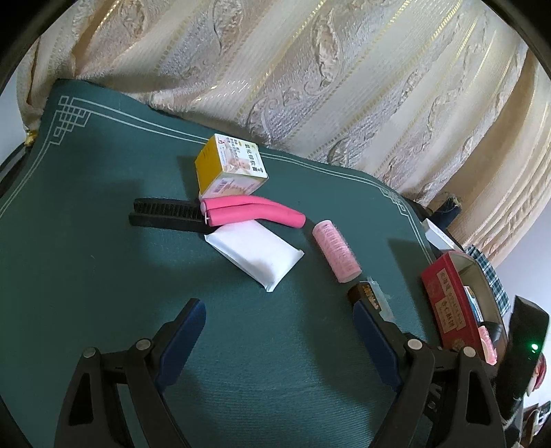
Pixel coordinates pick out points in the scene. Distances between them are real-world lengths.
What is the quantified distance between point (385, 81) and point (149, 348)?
0.391 metres

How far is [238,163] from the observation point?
173 millimetres

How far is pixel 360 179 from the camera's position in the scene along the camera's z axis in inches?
15.91

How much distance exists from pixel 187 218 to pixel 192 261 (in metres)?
0.040

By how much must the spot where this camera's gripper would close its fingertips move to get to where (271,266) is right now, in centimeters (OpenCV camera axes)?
(-0.5, -1.3, 5.2)

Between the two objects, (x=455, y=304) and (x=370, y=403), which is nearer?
(x=370, y=403)

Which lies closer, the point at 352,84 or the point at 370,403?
the point at 370,403

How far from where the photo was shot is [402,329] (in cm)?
20.3

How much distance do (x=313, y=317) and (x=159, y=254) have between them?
0.481 feet

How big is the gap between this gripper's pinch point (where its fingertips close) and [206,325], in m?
0.061

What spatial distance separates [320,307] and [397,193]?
428 millimetres

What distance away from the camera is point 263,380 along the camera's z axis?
0.129 m

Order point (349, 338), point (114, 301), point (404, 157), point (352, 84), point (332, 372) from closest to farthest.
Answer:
1. point (114, 301)
2. point (332, 372)
3. point (349, 338)
4. point (352, 84)
5. point (404, 157)

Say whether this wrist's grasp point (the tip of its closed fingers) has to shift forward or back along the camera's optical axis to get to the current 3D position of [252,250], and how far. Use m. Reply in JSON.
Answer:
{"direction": "forward", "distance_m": 0.054}

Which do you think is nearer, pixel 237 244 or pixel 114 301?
pixel 114 301

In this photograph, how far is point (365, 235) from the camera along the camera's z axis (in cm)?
29.4

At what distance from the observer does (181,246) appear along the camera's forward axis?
0.177m

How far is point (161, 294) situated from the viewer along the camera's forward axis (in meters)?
0.143

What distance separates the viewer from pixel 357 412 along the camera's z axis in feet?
0.418

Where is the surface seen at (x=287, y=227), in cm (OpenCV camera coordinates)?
(1.0, -1.5, 24.0)

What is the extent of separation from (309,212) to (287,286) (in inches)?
4.83

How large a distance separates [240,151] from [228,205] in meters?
0.052

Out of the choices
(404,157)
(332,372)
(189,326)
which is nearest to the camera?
(189,326)

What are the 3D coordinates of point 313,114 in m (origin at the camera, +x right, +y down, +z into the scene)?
(0.055, -0.198, 0.286)

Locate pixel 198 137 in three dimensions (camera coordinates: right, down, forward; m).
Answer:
(-0.134, -0.174, 0.306)

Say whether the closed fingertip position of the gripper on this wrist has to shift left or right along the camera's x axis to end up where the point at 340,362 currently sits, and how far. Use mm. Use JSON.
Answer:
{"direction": "right", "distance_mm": 54}

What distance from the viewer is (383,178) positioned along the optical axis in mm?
459
